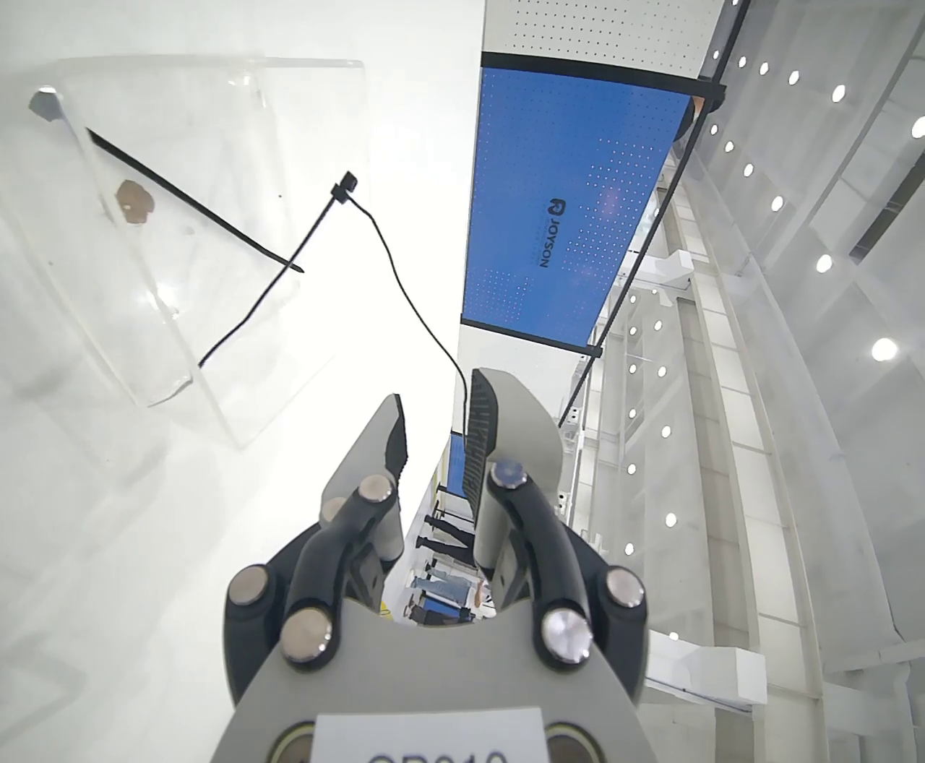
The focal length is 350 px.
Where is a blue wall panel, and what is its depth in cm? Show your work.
Position in the image: (571, 209)
Edge pixels: (549, 338), (586, 79)
Apparent size = √((586 - 549)² + (338 - 79)²) = 262 px
True size ≈ 146.9 cm
Distance = focal length × true size / apparent size = 350 × 146.9 / 262 = 196.2 cm
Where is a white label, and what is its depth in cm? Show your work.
Position in the image: (435, 734)
Edge pixels: (314, 734), (545, 734)
Apparent size = 545 - 314 = 231 px
True size ≈ 3.2 cm
Distance = focal length × true size / apparent size = 350 × 3.2 / 231 = 4.8 cm
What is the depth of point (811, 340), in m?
3.326
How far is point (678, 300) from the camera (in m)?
5.126
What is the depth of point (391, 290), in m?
0.277
